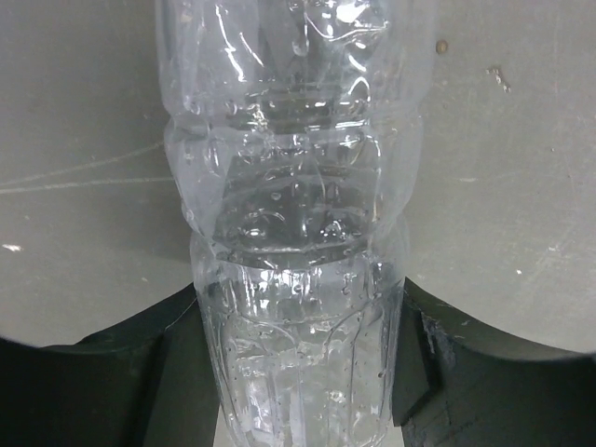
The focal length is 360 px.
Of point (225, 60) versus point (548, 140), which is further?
point (548, 140)

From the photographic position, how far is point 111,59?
0.111 metres

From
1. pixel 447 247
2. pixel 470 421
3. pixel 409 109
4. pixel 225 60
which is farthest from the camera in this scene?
pixel 447 247

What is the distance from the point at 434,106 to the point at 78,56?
4.48 inches

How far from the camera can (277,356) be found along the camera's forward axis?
94mm

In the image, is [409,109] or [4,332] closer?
[409,109]

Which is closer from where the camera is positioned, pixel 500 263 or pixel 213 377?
pixel 213 377

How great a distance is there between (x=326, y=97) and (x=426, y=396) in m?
0.079

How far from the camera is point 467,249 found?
0.150 metres

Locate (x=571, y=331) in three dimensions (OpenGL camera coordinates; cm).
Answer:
(13.1, -5.3, -17.6)

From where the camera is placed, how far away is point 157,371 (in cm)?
7.2

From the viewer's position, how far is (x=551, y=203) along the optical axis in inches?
5.52

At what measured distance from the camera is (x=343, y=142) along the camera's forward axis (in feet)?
0.321

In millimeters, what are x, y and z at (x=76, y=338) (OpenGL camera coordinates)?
(-105, -53, -168)

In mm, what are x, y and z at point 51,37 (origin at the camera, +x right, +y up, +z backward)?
(-75, 56, -108)

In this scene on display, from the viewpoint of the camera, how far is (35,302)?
0.157m

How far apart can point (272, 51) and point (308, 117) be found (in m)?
0.020

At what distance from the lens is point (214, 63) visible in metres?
0.098

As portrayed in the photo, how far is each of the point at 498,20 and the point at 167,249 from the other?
139mm

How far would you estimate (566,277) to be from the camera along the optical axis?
0.159m

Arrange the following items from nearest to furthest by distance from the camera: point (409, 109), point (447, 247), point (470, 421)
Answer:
point (470, 421) → point (409, 109) → point (447, 247)

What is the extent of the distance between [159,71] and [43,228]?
0.260ft

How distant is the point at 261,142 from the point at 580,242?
0.462 ft
